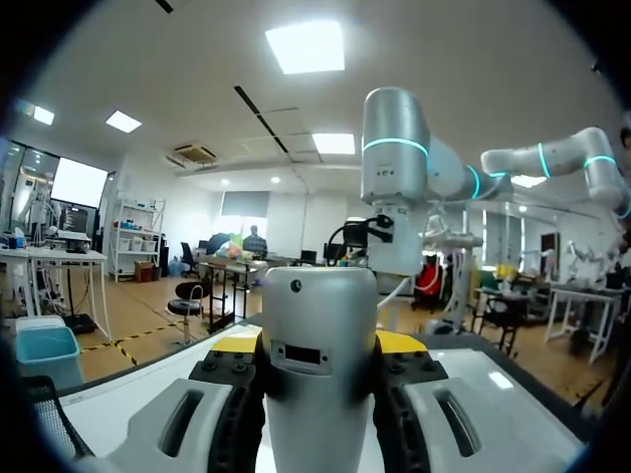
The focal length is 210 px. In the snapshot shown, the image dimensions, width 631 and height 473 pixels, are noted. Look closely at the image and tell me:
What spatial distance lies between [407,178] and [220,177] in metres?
5.002

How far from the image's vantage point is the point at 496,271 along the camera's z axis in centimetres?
305.9

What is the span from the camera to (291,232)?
4924mm

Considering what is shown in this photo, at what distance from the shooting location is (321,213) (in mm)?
4900

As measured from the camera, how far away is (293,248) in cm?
487.6

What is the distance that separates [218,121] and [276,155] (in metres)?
1.374

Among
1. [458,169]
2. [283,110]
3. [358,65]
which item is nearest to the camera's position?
[458,169]

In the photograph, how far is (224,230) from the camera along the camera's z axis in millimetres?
5127

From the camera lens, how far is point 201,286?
1402mm

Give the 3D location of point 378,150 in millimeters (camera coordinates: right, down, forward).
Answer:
(82, -115, 256)

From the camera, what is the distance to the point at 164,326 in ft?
5.563

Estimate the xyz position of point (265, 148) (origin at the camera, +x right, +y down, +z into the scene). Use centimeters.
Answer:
(-86.0, -152.1, 337.1)

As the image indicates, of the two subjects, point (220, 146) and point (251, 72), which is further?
point (220, 146)

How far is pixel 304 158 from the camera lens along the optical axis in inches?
146.50

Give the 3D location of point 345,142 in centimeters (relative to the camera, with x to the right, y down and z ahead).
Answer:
(43.5, -142.1, 295.3)

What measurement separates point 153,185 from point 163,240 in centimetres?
130.7

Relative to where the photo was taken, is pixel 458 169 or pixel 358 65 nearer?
pixel 458 169

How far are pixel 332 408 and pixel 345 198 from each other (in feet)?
16.264

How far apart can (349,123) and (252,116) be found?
1283 millimetres

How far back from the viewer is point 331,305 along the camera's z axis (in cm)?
7.2

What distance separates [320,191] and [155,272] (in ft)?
13.553

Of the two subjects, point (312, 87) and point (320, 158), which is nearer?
point (312, 87)

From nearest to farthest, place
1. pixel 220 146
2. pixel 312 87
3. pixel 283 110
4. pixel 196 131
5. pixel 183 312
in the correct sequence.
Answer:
pixel 183 312 → pixel 312 87 → pixel 283 110 → pixel 196 131 → pixel 220 146
